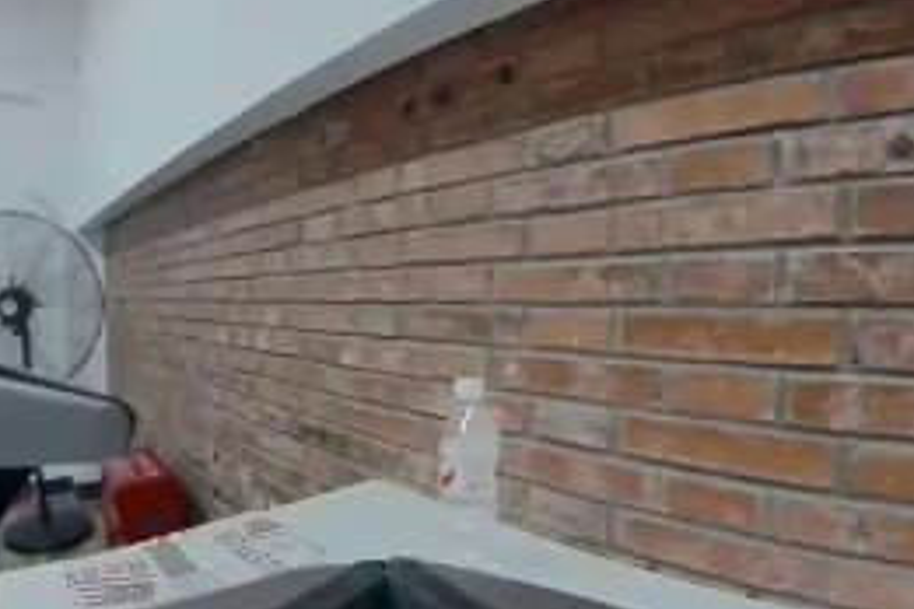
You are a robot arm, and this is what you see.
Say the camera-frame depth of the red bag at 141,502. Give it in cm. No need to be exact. 148
